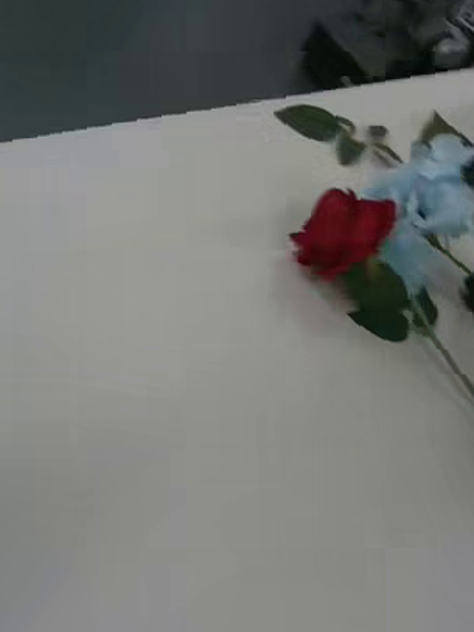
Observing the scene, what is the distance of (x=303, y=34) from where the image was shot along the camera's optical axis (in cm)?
276.5

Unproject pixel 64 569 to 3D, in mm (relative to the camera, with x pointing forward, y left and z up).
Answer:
(319, 92, -135)

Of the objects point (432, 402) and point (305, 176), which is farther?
point (305, 176)

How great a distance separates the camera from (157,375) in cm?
41.9

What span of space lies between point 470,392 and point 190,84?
6.215 feet

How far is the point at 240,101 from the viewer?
7.279ft

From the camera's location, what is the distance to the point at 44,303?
0.424m

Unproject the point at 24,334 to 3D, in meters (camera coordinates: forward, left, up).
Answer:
(0.403, 0.139, -0.013)

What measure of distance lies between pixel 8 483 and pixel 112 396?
0.278 ft

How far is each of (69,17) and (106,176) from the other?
6.168 feet

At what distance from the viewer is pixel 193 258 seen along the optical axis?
1.653 feet

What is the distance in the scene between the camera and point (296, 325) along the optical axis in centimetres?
49.6

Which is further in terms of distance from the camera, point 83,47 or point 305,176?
point 83,47

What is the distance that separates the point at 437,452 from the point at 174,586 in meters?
0.234

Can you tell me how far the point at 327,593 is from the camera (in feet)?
1.175

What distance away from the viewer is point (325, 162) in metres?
0.673

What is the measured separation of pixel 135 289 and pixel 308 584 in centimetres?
24.0

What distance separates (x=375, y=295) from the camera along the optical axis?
50.9cm

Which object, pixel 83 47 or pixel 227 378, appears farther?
pixel 83 47

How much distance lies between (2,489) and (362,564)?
0.224 meters

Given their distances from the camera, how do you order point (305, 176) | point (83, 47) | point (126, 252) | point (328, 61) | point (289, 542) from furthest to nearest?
point (328, 61) → point (83, 47) → point (305, 176) → point (126, 252) → point (289, 542)

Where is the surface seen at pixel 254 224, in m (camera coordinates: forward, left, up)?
(0.560, -0.016, 0.083)

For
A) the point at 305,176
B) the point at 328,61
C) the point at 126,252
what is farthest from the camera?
the point at 328,61
